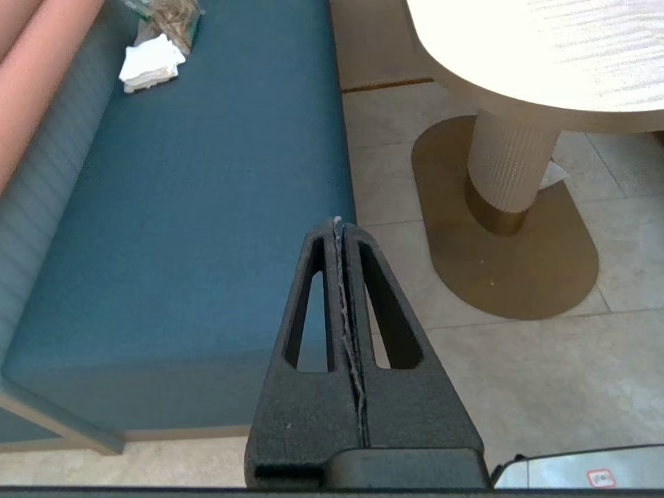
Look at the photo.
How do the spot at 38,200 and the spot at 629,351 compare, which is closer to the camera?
the spot at 38,200
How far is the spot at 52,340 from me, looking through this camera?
about 0.577 meters
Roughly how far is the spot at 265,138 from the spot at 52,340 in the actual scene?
about 0.469 meters
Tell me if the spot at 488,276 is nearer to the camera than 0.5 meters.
no
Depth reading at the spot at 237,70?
about 0.951 meters
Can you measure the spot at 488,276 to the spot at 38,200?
about 0.938 meters
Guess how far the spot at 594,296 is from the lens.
about 1.059 meters
